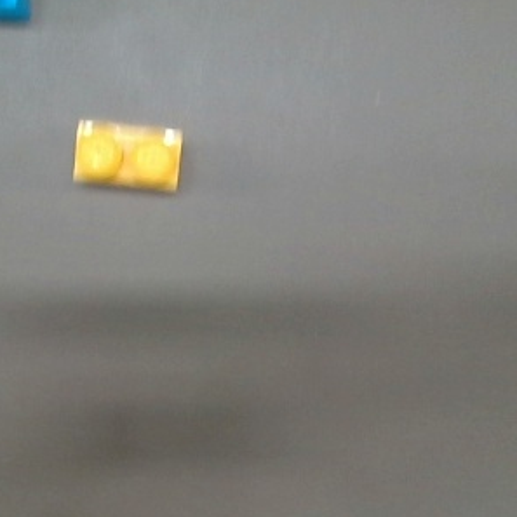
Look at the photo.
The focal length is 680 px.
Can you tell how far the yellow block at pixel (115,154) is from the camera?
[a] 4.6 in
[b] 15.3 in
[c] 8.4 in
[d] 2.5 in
b
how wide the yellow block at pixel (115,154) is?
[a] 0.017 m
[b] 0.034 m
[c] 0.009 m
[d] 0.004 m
b
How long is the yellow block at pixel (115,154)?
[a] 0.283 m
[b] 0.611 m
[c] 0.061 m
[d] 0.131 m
c
